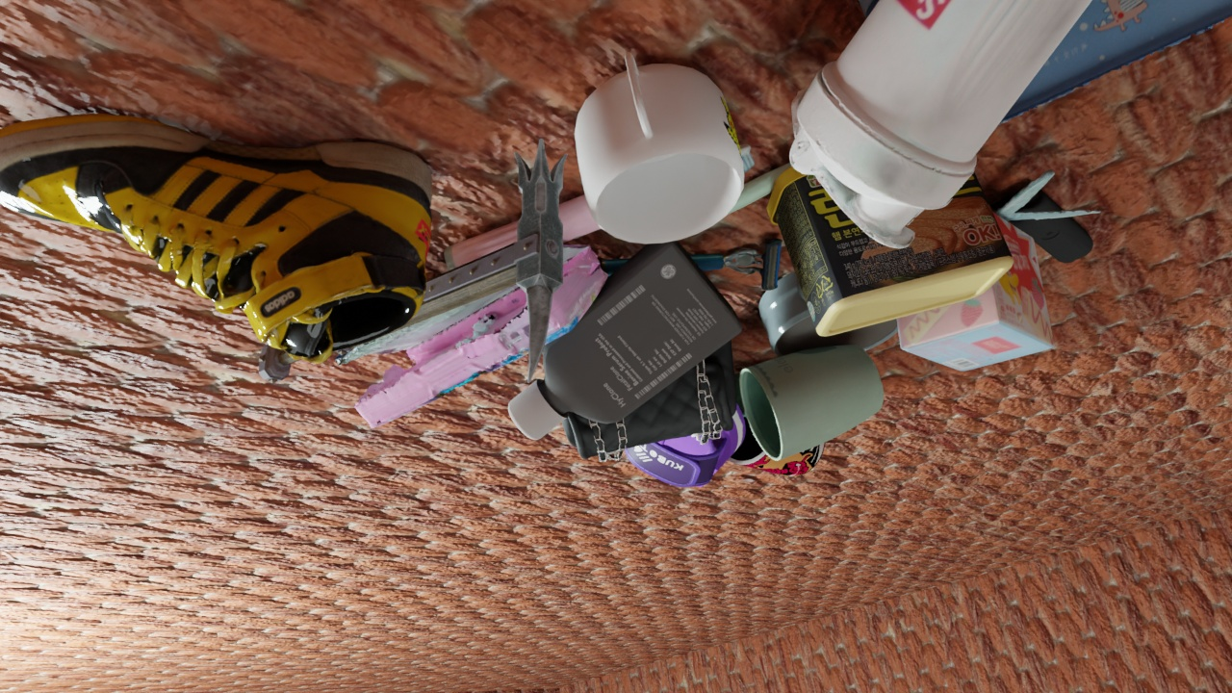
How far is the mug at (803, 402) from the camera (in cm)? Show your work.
Edges: (746, 419), (877, 370)
Actual size parallel to the image plane ≈ 12.4 cm
Size in the image = √((877 - 746)² + (419 - 370)²) = 140 px
Focal length ≈ 880 px
Distance from the camera = focal length · actual size / size in the image = 880 · 12.4 / 140 = 77.9 cm
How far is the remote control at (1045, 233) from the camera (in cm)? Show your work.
Edges: (1009, 191), (1084, 256)
Actual size parallel to the image plane ≈ 8.1 cm
Size in the image = √((1084 - 1009)² + (256 - 191)²) = 99 px
Distance from the camera = focal length · actual size / size in the image = 880 · 8.1 / 99 = 72.0 cm
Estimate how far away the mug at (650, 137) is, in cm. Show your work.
Edges: (631, 54), (632, 243)
Actual size parallel to the image plane ≈ 11.0 cm
Size in the image = √((632 - 631)² + (243 - 54)²) = 189 px
Distance from the camera = focal length · actual size / size in the image = 880 · 11.0 / 189 = 51.2 cm
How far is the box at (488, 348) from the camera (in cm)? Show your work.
Edges: (359, 398), (605, 279)
Actual size parallel to the image plane ≈ 20.3 cm
Size in the image = √((605 - 359)² + (398 - 279)²) = 273 px
Distance from the camera = focal length · actual size / size in the image = 880 · 20.3 / 273 = 65.4 cm
